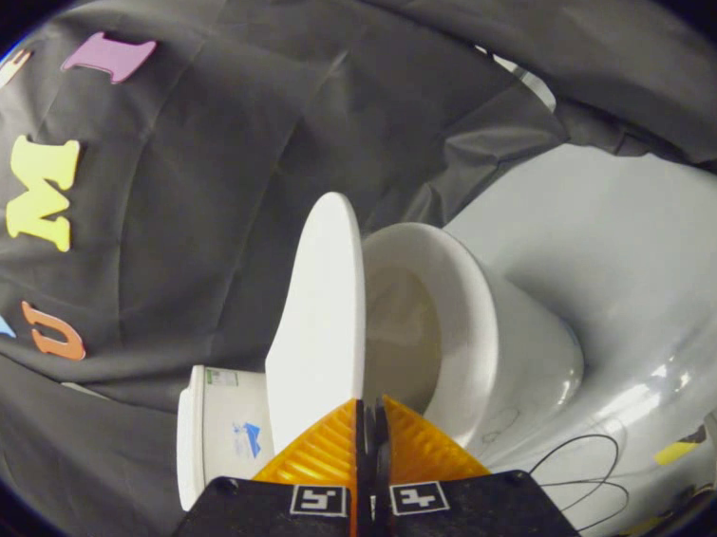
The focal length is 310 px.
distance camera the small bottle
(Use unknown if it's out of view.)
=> unknown
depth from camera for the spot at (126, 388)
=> 106.9 cm from the camera.
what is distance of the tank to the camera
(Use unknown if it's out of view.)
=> About 43.3 cm.
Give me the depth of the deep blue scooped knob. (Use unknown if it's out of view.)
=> unknown
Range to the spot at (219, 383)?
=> That's 52.5 cm.
